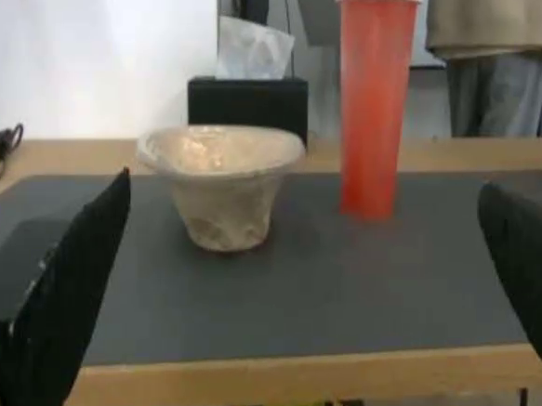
the spot at pixel (246,255) rearward offset from the beige bowl at (223,184) (centimeters) = 6.7
farthest of the spot at pixel (152,383) and the spot at pixel (208,150) = spot at pixel (208,150)
the spot at pixel (429,101) camera range (centimeters) = 291.5
the spot at pixel (37,403) depth estimate (centimeters) = 8.6
